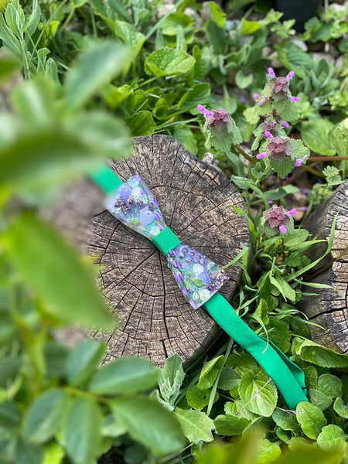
Any idea how wide the tree stump seen at <143, 262> is?

~0.166 meters

What is the distance between the camera and the green neck strap seen at <230, 319>?

~0.546 meters

Let me know the length of the green leaf seen at <53, 273>.

~0.056 meters

